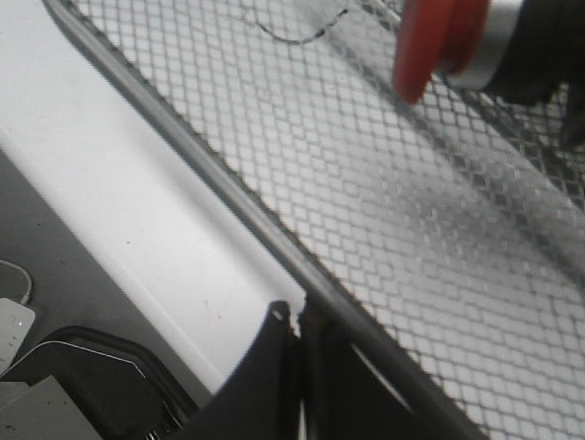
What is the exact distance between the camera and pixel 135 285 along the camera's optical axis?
0.194m

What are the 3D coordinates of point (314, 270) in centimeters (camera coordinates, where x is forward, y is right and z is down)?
(11.0, 0.5, 1.1)

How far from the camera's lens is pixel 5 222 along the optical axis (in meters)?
0.988

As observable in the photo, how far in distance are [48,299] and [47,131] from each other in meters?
0.854

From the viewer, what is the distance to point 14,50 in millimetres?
214

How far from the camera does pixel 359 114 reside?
0.209 meters

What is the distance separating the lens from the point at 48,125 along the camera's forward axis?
0.208 meters

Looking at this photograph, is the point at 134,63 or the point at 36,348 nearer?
the point at 134,63

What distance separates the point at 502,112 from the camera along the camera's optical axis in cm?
20.6

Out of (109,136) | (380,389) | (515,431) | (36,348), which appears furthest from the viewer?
(36,348)

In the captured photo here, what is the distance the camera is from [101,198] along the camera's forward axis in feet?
0.661

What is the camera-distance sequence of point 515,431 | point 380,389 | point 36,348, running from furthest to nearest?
point 36,348, point 515,431, point 380,389

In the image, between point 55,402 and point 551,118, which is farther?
point 55,402

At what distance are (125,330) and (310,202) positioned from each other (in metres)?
0.838

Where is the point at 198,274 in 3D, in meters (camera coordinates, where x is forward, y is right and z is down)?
(0.195, -0.038, 0.022)

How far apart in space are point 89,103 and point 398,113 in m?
0.134

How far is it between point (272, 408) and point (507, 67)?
0.075 metres

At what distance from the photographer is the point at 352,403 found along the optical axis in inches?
2.85

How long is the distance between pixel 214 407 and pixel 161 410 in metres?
0.828

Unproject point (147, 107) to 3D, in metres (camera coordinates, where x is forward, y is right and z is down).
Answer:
(0.123, -0.037, -0.029)

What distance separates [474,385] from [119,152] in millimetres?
170

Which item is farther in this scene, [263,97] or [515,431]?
[263,97]

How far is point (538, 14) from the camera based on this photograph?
89 millimetres
